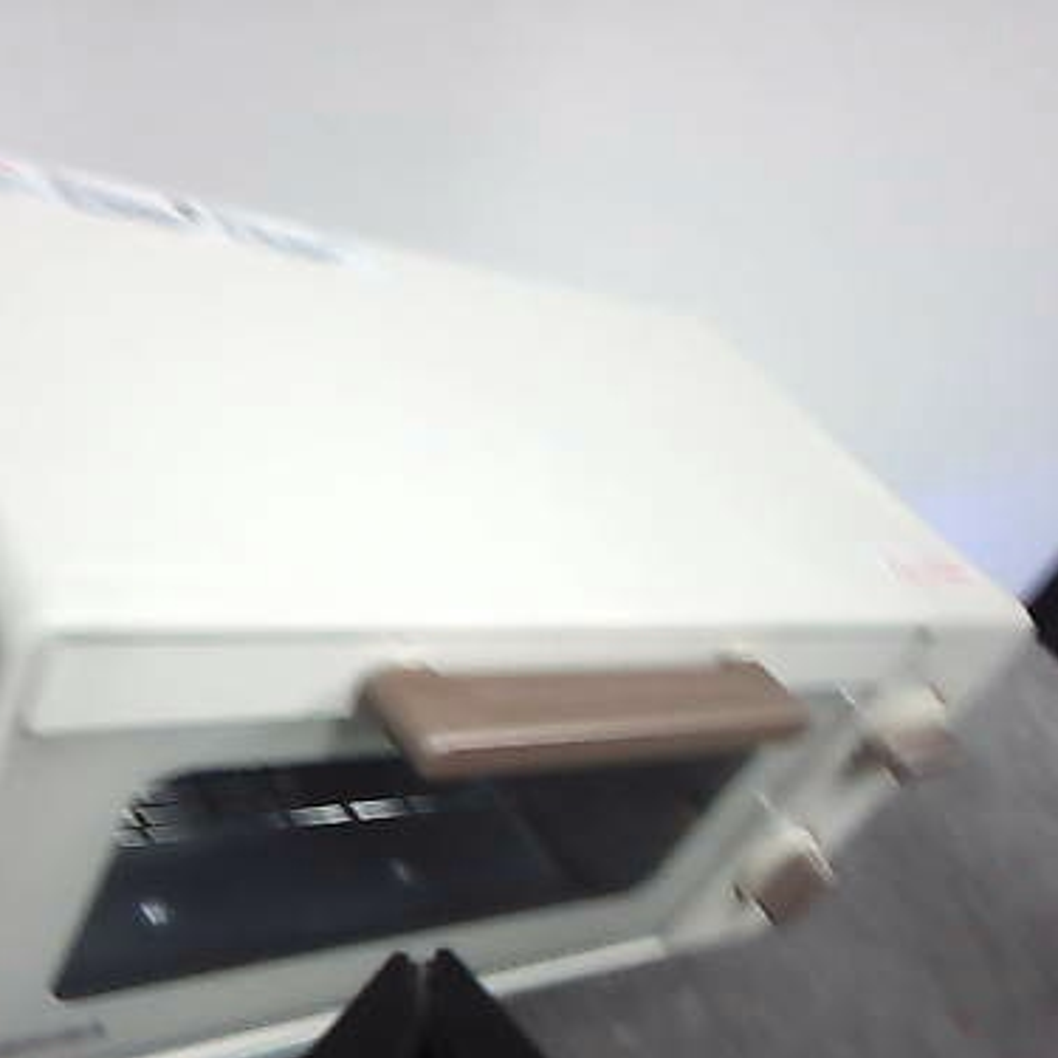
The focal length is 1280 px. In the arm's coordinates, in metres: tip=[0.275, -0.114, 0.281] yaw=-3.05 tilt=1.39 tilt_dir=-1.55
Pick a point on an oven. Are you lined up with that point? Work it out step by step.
Oven: pixel (292, 565)
Where the gripper would land if lowered vertically: below the image
Offset right in the image ≈ -0.017 m
Offset up in the image ≈ 0.154 m
Image right, in the arm's axes = (cos(yaw), sin(yaw)) = (cos(-3.05), sin(-3.05)) = (-0.996, -0.091)
Image up, in the arm's axes = (-sin(yaw), cos(yaw)) = (0.091, -0.996)
Move = offset right · image right + offset up · image up = -0.017 · (-0.996, -0.091) + 0.154 · (0.091, -0.996) = (0.031, -0.152) m
New position = tip + move = (0.275, -0.114) + (0.031, -0.152) = (0.306, -0.266) m
Distance to move = √(0.031² + (-0.152)²) = 0.155 m
Lined up (within 0.02 m)? 0.155 ≥ 0.02, so no
